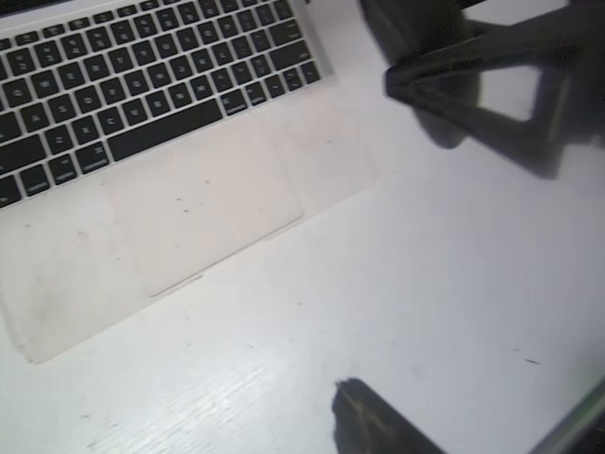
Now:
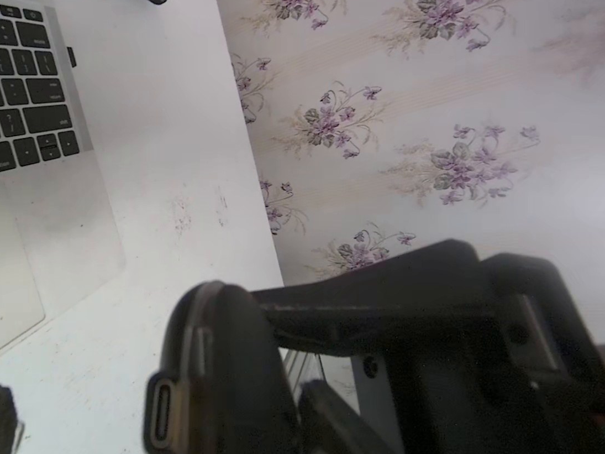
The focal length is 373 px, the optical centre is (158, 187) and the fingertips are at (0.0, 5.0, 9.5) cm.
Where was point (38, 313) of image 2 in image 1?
[297, 211]
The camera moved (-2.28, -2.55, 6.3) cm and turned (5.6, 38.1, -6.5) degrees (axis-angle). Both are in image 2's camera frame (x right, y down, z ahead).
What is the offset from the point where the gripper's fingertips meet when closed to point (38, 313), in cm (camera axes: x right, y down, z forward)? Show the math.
In image 1: (297, 211)
Lens distortion: small, but non-square pixels can throw off triangulation
Depth ≈ 23.5 cm
Right of the camera ≈ -7.6 cm
Down from the camera ≈ 7.4 cm
From the fingertips = (right, down, depth) - fingertips = (-7.6, 7.4, 23.5) - (0.0, 5.0, 9.5) = (-7.6, 2.4, 14.0) cm
Between the fingers? no
